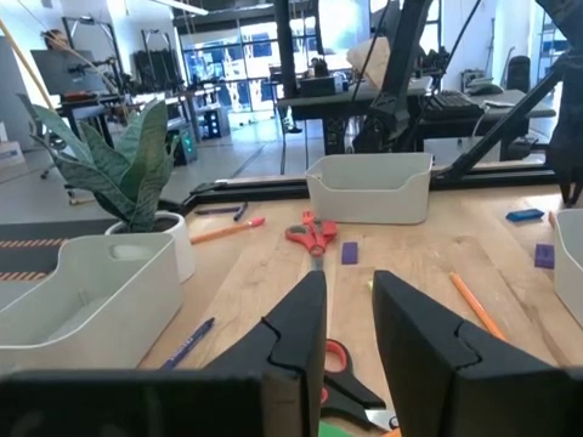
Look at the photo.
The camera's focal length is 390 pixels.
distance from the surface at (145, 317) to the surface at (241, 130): 444.6 centimeters.
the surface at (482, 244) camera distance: 49.5 centimeters.
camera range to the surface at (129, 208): 46.8 centimeters.
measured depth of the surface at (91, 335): 29.7 centimeters.
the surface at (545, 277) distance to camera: 40.9 centimeters.
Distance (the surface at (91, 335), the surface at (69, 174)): 21.3 centimeters.
